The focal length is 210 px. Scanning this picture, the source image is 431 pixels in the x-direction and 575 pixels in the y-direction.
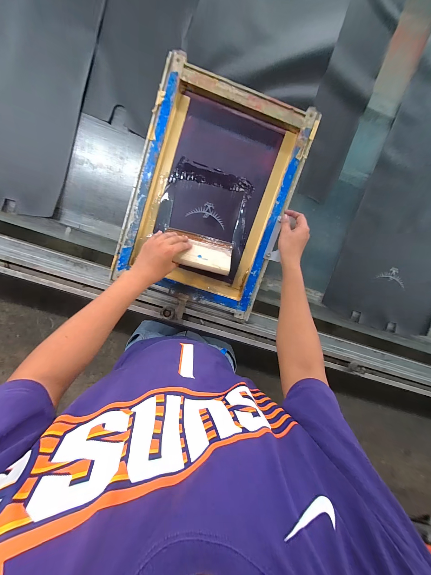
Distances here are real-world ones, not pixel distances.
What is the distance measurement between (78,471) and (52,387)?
0.19 metres

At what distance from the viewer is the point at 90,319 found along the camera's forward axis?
369 millimetres

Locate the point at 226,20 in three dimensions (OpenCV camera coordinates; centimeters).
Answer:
(2.7, -64.0, 50.3)

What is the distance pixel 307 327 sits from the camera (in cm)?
41.9

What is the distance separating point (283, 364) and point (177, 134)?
0.60 m

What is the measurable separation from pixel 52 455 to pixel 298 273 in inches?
18.42

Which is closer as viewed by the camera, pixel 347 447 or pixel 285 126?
pixel 347 447

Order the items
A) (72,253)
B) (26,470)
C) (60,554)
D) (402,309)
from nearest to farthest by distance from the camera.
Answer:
(60,554) → (26,470) → (402,309) → (72,253)

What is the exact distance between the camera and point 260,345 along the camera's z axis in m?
0.60

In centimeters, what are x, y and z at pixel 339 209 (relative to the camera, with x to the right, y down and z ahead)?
(33.9, -21.4, 57.3)

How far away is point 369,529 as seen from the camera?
17.6 centimetres

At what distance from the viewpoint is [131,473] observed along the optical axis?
0.619ft

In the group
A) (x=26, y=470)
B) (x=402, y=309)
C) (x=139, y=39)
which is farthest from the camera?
(x=402, y=309)

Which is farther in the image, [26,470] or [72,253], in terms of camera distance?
[72,253]

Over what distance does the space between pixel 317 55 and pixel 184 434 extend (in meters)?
0.84

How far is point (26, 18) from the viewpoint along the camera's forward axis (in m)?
0.47

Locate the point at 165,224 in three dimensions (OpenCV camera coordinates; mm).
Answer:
(-136, -170, 570)

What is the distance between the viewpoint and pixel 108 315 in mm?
390

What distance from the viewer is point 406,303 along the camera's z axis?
0.63 meters

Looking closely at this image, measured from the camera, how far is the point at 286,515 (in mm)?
180

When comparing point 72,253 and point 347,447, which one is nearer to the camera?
point 347,447

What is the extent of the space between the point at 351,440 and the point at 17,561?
31.2cm

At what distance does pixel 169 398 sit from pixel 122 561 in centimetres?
14.5
